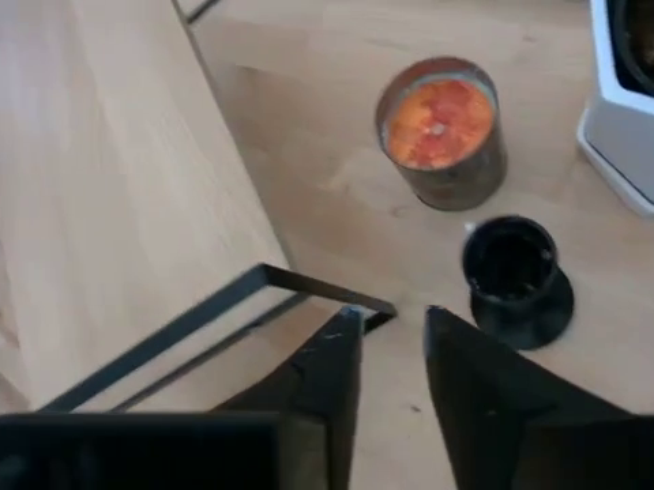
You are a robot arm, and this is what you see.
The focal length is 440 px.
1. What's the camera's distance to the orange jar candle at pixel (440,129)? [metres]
~0.280 m
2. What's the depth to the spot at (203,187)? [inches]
~10.0 in
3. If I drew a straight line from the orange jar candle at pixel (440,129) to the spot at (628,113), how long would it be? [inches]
~4.5 in
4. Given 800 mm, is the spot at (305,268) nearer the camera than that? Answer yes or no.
Yes
